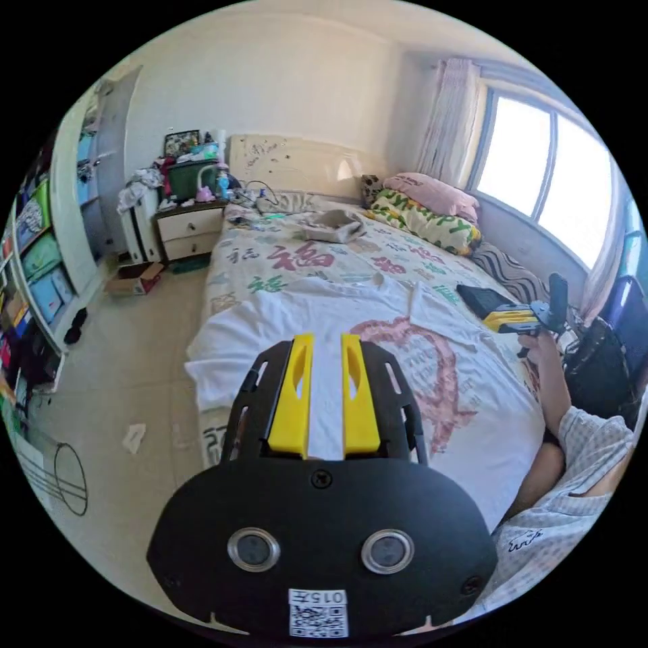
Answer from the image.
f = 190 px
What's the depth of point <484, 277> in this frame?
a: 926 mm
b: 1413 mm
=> a
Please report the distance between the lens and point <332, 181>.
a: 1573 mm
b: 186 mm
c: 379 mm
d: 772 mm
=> a
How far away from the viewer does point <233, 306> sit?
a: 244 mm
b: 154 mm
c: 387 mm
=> c
